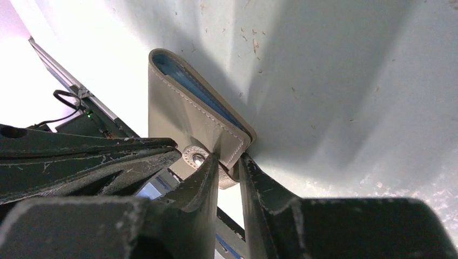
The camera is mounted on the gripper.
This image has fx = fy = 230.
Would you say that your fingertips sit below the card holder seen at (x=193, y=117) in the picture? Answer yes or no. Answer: yes
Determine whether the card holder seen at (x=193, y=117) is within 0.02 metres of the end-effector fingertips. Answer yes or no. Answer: no
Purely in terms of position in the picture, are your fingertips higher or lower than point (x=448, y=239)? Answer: higher
